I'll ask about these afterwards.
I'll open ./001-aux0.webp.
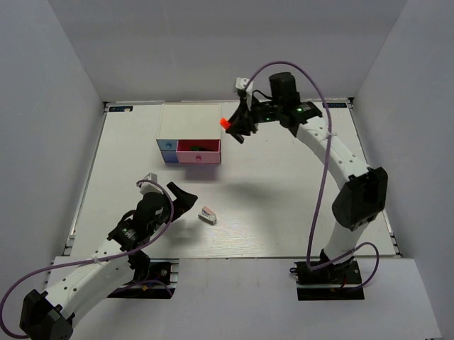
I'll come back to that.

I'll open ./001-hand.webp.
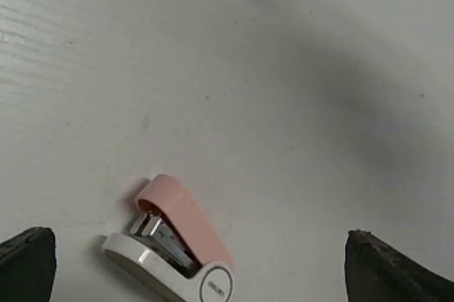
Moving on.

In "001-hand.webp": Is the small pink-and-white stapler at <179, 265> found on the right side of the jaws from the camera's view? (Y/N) N
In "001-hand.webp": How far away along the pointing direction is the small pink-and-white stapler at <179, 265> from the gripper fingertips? 1.6 inches forward.
